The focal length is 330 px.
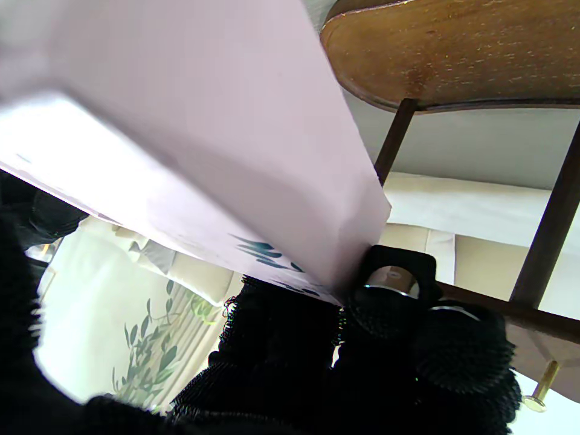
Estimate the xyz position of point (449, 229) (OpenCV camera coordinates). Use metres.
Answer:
(0.194, 0.015, 0.413)

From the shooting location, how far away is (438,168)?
17.63 inches

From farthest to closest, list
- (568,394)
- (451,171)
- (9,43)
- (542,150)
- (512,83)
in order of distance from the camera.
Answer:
(451,171) > (542,150) > (512,83) > (568,394) > (9,43)

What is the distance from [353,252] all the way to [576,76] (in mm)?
209

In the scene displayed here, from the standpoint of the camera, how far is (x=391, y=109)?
1.091ft

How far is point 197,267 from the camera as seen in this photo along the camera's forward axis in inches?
25.96

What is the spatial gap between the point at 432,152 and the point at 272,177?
1.304 feet

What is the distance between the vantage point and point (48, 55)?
3.7 cm

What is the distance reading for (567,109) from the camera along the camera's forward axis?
253 mm

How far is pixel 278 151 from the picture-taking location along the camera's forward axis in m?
0.067

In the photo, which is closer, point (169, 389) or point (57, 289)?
point (169, 389)

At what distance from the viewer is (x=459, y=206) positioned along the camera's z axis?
417mm

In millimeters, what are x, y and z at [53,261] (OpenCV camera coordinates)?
(-720, 135, 963)

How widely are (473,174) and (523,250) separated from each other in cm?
10.8

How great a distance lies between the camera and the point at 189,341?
624 mm

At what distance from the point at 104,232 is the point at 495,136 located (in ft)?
3.041

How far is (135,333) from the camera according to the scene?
0.709 meters

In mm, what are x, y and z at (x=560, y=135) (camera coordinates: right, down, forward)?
(224, -68, 285)

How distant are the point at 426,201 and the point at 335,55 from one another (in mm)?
240

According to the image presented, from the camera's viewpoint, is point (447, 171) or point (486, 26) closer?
point (486, 26)

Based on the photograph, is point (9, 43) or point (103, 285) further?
point (103, 285)

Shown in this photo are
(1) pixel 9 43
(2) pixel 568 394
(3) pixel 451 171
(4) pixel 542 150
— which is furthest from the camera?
(3) pixel 451 171

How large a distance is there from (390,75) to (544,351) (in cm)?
22.5
